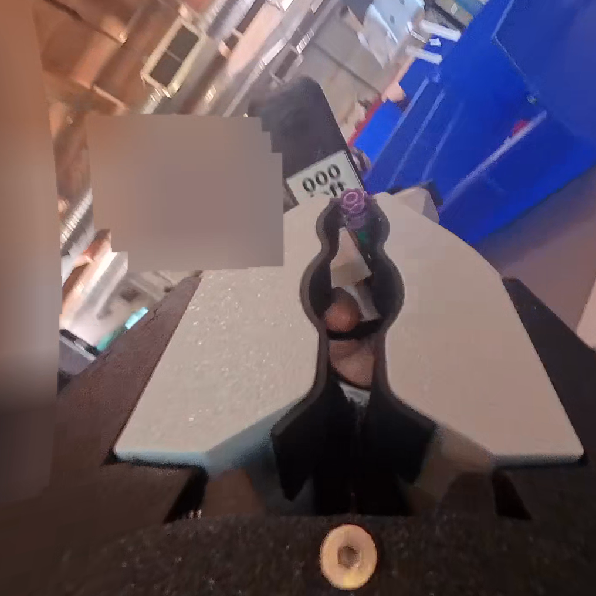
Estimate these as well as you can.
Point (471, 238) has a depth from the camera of 359 mm.
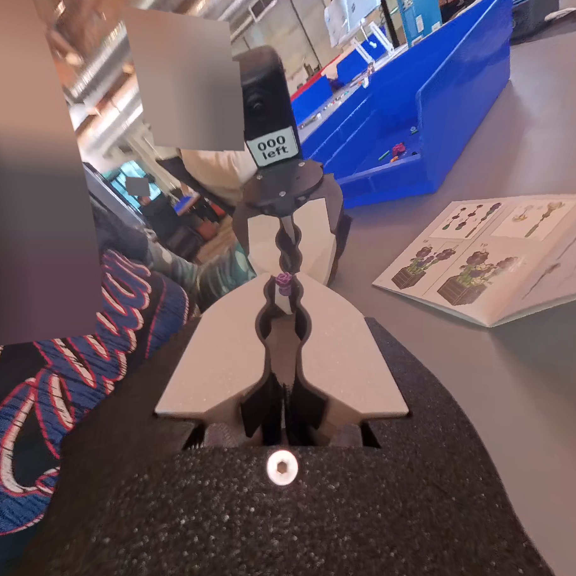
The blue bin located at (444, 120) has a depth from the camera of 262 mm.
